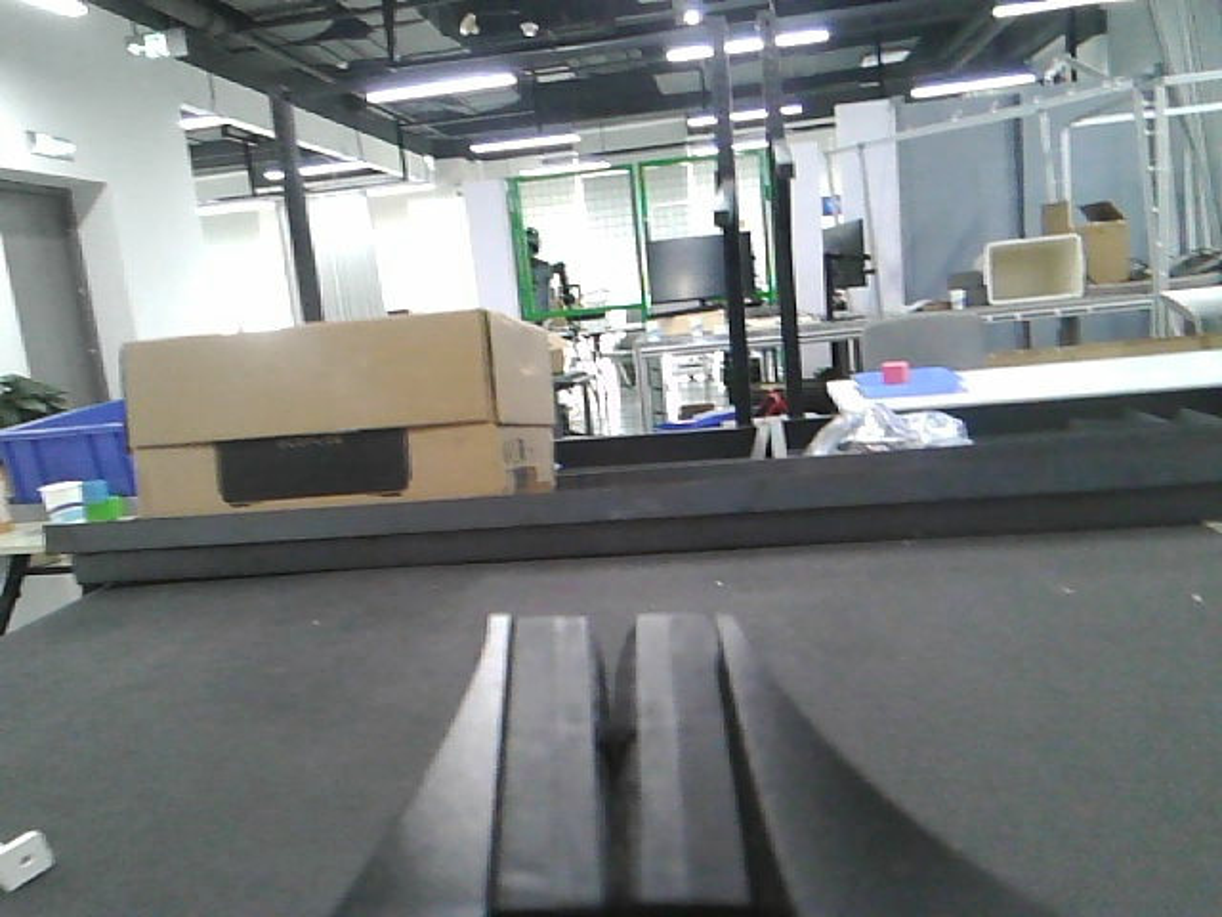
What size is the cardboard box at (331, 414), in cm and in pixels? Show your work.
Physical size ≈ 50.5 cm
Edge pixels: (129, 429), (550, 398)
Size in the image = √((550 - 129)² + (429 - 398)²) = 422 px
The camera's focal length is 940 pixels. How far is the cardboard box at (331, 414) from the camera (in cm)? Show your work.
Distance from the camera = focal length × physical size / size in the image = 940 × 50.5 / 422 = 112.5 cm
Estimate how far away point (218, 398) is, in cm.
112.2
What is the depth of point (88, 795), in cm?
63.8
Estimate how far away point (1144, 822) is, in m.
0.481
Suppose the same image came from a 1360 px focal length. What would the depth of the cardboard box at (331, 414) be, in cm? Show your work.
Distance from the camera = focal length × physical size / size in the image = 1360 × 50.5 / 422 = 162.7 cm
